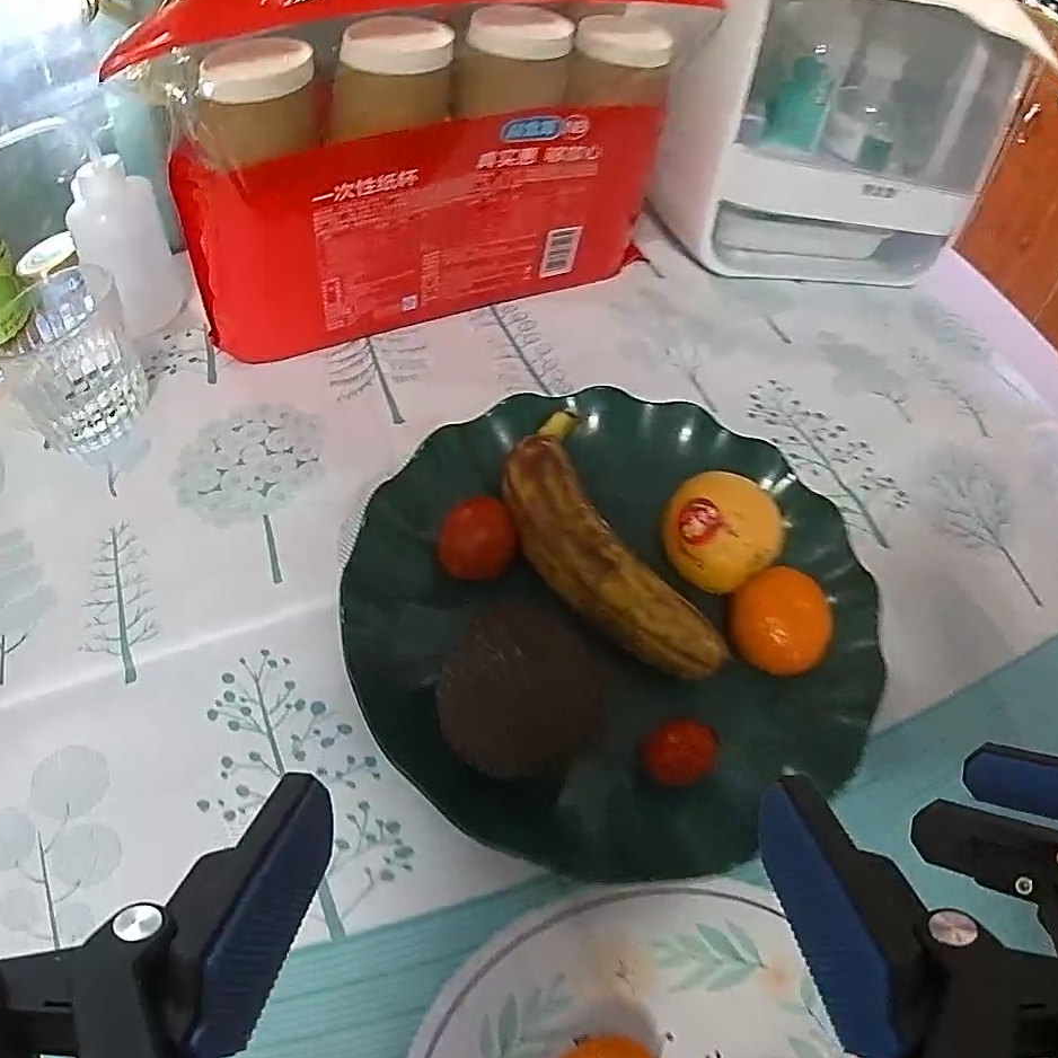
To reach the white leaf-patterned plate located at (x=496, y=981), which vertical direction in the picture must the orange located at (x=781, y=620) travel?
a: up
b: down
Answer: b
Is the small tomato located at (x=477, y=538) slimmer than 49 millimetres?
a: Yes
b: No
Answer: a
Centring the red sticker horizontally in the frame: does it need to travel right or left?
a: right
b: left
Answer: b
relative to the dark rough-skinned fruit located at (x=519, y=694), is the tree-printed cloth located at (x=34, y=564) left or right in the picture?
a: right
b: left
Answer: b
The tree-printed cloth located at (x=34, y=564): which way does the white leaf-patterned plate located at (x=496, y=981) have to move to get there, right or left?
a: left
b: right
Answer: a
which way does the tree-printed cloth located at (x=34, y=564) need to move to get to the orange located at (x=781, y=620)? left or right?
a: right
b: left
Answer: a
in this photo, which way does the dark green scalloped plate located at (x=835, y=564) have to slide to end up at the small tomato located at (x=477, y=538): right or left?
a: right
b: left
Answer: b
